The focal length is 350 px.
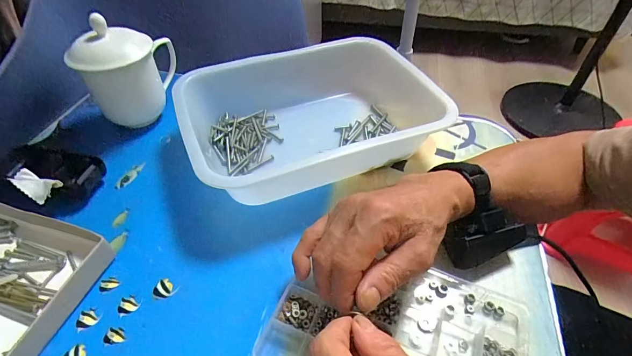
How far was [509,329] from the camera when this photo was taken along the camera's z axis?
29.2 centimetres

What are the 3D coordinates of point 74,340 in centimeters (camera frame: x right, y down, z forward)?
(-19.3, 13.0, 28.3)

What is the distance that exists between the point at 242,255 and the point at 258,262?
0.69 inches

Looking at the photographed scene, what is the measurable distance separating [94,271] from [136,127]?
0.716 feet

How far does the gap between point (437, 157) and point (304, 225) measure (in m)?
0.192

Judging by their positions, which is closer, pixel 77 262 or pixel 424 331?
pixel 424 331

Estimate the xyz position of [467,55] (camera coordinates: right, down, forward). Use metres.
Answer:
(0.648, -0.522, 1.507)

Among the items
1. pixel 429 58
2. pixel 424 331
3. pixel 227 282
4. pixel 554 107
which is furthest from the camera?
pixel 429 58

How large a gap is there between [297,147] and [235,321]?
0.690ft

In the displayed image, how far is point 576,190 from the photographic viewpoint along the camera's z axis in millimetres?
335

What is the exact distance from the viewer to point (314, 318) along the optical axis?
0.291 m

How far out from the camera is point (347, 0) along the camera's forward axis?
1.566 m

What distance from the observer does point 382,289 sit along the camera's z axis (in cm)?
24.3

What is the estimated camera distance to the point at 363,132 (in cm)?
45.5

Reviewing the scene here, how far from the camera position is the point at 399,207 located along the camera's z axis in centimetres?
25.4

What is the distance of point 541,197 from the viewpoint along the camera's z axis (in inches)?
13.04

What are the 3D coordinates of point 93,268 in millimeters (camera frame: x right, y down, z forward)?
(-196, 79, 311)

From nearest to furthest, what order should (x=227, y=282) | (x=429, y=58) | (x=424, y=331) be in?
(x=424, y=331) < (x=227, y=282) < (x=429, y=58)

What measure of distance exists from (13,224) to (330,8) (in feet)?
4.937

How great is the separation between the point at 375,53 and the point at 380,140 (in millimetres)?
171

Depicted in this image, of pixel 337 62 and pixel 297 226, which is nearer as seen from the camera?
pixel 297 226

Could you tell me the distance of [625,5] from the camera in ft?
3.322

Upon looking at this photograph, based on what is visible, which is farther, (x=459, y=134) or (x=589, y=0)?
(x=589, y=0)
